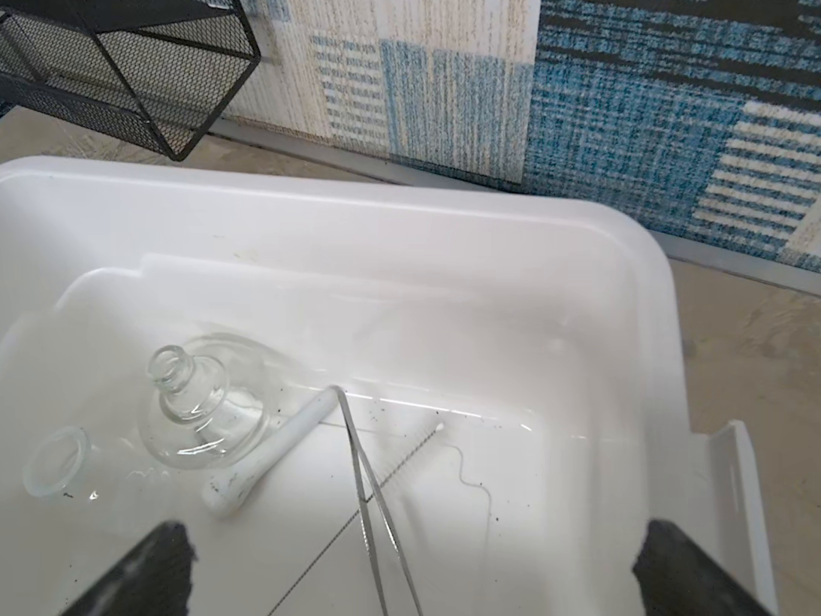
1. If this photo were flipped left-to-right, on which side would the white pestle appear, left or right? Format: JSON
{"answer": "right"}
2. If this photo were flipped top-to-bottom, on which side would the white pestle appear, right or left? Format: JSON
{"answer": "left"}
